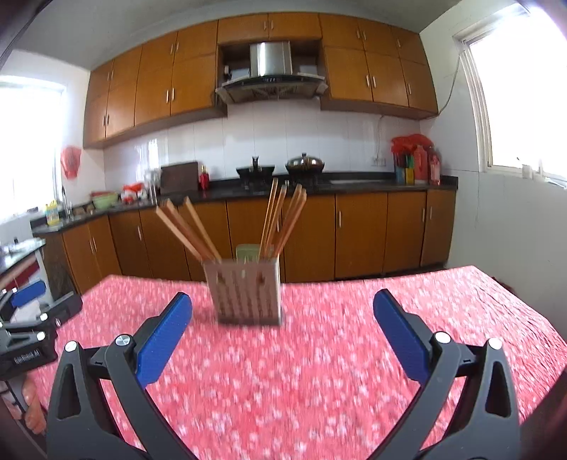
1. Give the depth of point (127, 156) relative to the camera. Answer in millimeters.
1893mm.
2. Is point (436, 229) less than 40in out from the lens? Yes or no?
No.
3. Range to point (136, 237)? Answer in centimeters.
153.2cm.
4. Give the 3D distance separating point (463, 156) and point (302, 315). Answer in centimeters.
190.2cm.
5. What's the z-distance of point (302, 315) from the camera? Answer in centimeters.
41.9cm.
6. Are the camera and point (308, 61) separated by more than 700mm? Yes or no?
Yes.
